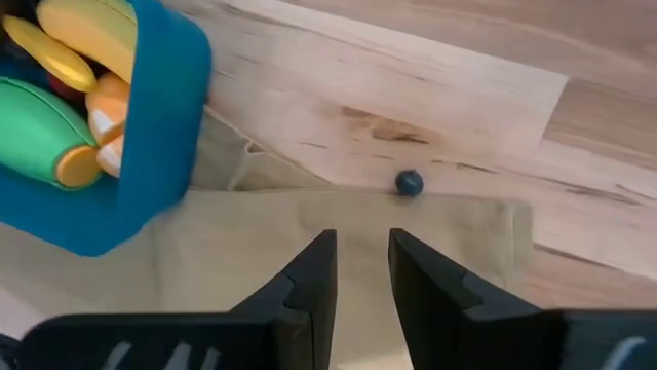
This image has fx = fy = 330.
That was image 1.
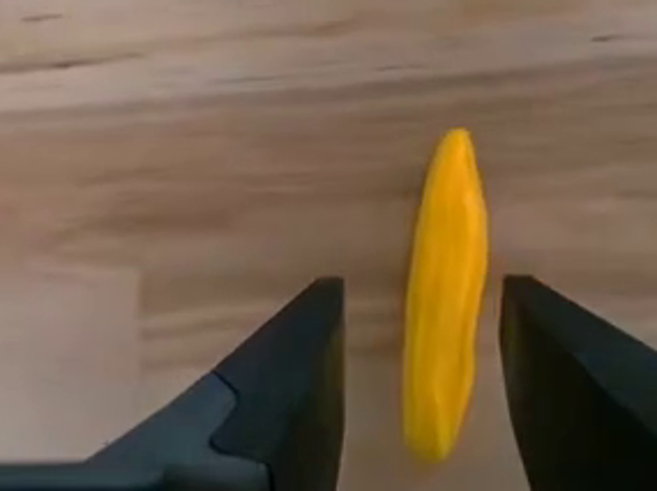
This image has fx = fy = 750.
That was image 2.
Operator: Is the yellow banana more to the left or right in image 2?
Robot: right
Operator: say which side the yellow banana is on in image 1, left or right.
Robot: left
